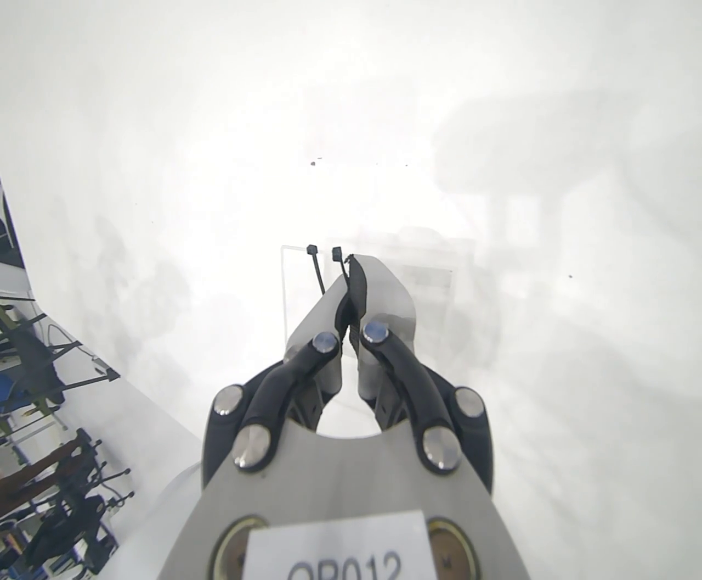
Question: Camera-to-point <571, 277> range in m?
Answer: 0.121 m

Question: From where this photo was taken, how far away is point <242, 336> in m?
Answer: 0.235 m

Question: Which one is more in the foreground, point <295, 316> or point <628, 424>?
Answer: Point <628, 424>

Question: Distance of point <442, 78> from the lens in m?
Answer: 0.118 m

